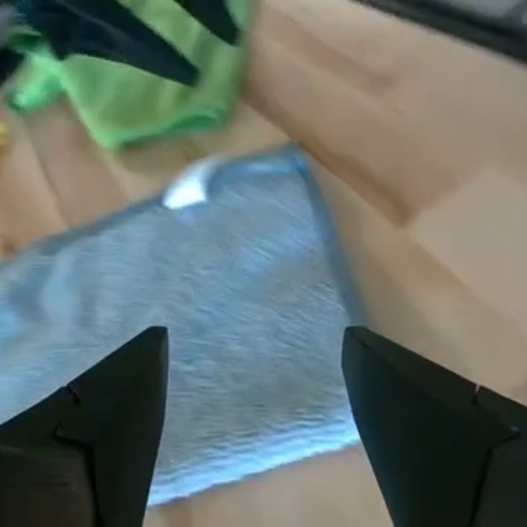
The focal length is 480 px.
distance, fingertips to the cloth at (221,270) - 10.6 cm
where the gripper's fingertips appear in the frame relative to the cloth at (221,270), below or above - below
